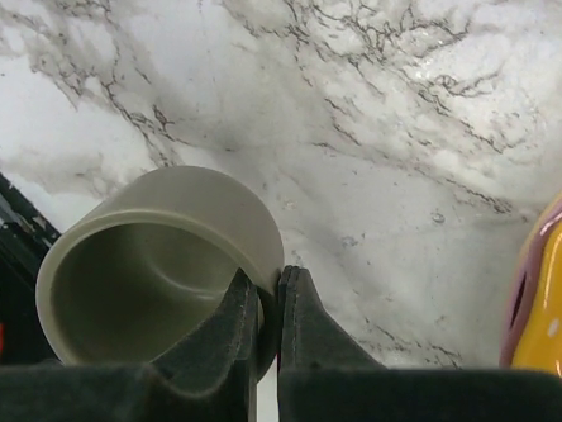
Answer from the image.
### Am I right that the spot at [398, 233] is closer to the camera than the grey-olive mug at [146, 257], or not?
no

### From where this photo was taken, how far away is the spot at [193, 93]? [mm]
279 mm

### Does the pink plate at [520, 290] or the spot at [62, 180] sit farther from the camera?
the spot at [62, 180]

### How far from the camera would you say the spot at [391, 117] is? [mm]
238 mm

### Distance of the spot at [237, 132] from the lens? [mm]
269 mm

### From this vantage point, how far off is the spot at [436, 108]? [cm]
23.0 cm

